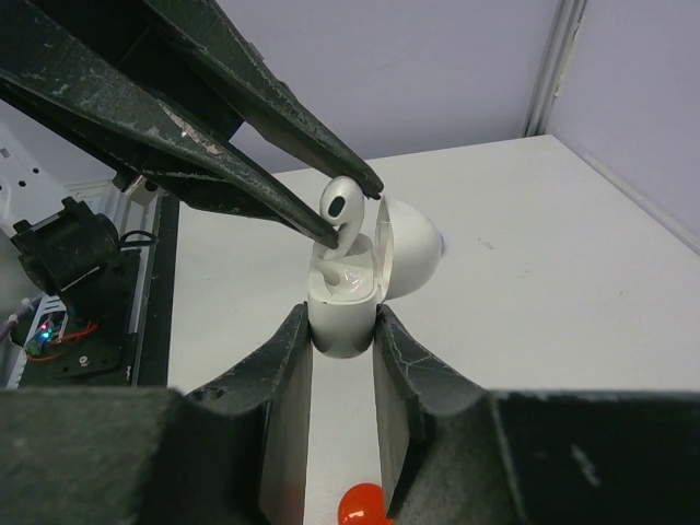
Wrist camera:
Could you estimate how far the spot at column 642, row 255 is from the camera?
a) 84.9 cm b) 57.7 cm
b) 57.7 cm

If you stretched a string from the spot at column 650, row 212 straight to the spot at column 57, row 435, how long would it be?
a) 312.4 cm b) 196.5 cm c) 77.7 cm d) 123.6 cm
c) 77.7 cm

At what distance from the camera does the spot at column 642, row 509 appear?
a) 5.7 cm b) 11.0 cm c) 21.5 cm d) 2.9 cm
d) 2.9 cm

Compare the spot at column 650, row 212 with the spot at column 66, row 83: which one is closer to the camera?
a) the spot at column 66, row 83 b) the spot at column 650, row 212
a) the spot at column 66, row 83

Does the gap between the lens and the spot at column 57, row 435 exceed 5 cm?
a) No b) Yes
a) No

Ranking the spot at column 304, row 325 and the spot at column 506, row 89 by distance from the camera, which comes out farther?
a) the spot at column 506, row 89 b) the spot at column 304, row 325
a) the spot at column 506, row 89

